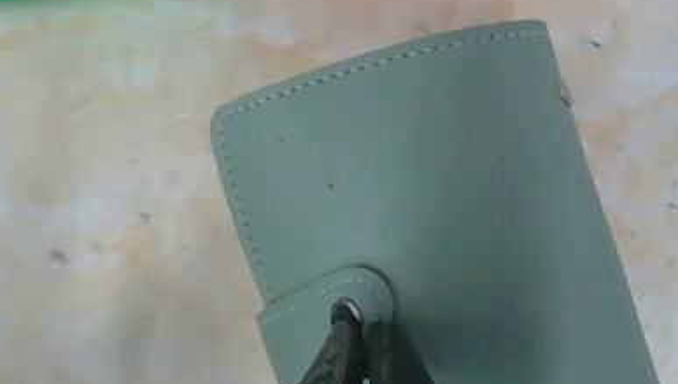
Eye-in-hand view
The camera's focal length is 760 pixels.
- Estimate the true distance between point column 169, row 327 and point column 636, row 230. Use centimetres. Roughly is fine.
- About 18 centimetres.
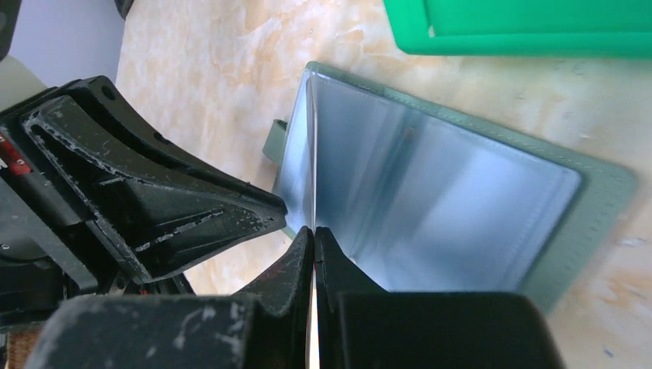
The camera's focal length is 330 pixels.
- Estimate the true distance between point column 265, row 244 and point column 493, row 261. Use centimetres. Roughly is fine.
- About 15 centimetres.
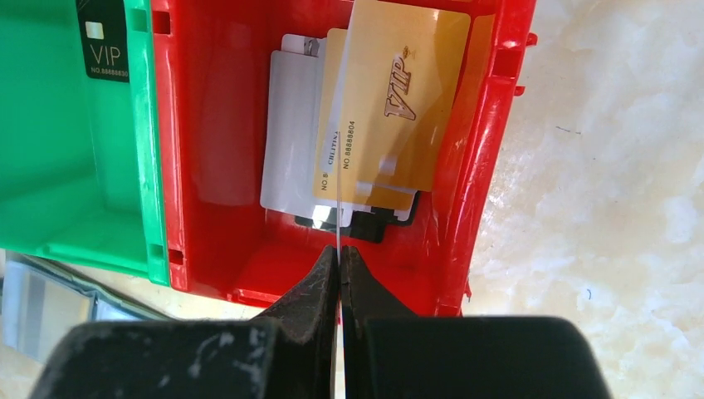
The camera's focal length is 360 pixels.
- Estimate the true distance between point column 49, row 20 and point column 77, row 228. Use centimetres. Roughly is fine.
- About 12 centimetres.
